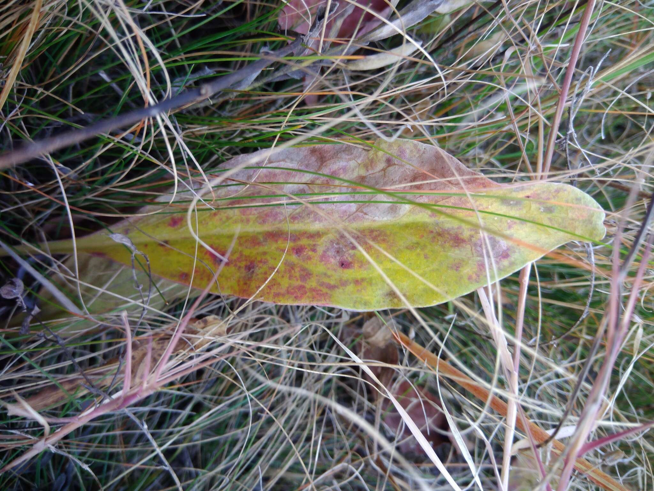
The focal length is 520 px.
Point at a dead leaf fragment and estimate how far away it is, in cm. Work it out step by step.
Pixel: (354, 229)
Edges: (52, 245), (602, 218)
Span in pixels = √((602 − 52)² + (245 − 218)²) = 551 px
Physical span ≈ 12.0 cm
Distance = focal length × physical span ÷ span in pixels = 520 × 12.0 ÷ 551 = 11.3 cm
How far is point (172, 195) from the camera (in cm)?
12.3
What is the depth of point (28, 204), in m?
0.127
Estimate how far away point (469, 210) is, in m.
0.110
